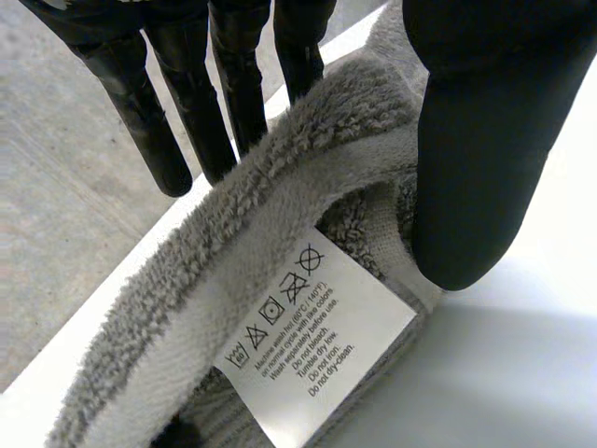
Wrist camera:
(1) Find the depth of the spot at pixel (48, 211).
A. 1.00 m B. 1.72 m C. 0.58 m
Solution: C
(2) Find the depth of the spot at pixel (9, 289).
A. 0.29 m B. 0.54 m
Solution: B
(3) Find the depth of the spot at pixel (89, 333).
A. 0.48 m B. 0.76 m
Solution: A
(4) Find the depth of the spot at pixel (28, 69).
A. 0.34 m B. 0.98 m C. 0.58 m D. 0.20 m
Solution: C
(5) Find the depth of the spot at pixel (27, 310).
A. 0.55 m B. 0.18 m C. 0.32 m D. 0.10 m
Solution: A
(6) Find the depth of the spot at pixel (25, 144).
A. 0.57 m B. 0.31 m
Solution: A
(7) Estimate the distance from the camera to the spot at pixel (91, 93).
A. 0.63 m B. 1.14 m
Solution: A
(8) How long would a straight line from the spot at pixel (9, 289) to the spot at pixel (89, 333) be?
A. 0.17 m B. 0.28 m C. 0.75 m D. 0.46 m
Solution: A
